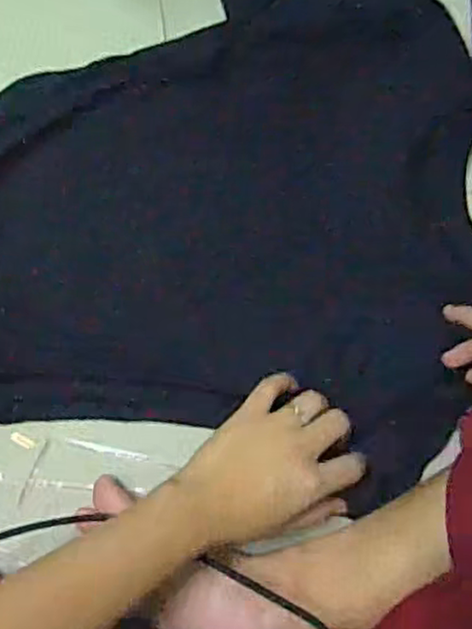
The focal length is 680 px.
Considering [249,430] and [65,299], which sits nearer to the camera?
[249,430]

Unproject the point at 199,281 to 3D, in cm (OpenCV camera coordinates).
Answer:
(-3.1, -2.8, 57.0)

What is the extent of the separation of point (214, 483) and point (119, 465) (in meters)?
0.129

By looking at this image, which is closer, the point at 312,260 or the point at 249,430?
the point at 249,430

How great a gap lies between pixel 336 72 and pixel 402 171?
9.5cm

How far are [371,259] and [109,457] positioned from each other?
25.9 cm

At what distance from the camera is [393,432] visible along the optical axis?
1.715 feet

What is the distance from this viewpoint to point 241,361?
1.840ft

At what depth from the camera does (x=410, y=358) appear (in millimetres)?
524

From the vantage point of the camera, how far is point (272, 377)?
46.7cm

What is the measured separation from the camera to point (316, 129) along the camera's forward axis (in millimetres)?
553

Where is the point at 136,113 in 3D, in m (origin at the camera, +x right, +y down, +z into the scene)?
(-0.083, -0.167, 0.564)

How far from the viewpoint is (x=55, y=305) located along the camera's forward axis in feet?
1.814

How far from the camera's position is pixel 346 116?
544mm

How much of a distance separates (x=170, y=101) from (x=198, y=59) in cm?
4.1

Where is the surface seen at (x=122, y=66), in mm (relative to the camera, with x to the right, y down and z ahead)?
(-94, -205, 562)

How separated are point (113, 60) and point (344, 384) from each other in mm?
325

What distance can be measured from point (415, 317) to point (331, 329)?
0.066 meters

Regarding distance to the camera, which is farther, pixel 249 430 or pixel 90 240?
pixel 90 240

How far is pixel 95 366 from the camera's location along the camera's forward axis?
21.89 inches

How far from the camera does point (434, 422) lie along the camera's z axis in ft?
1.687
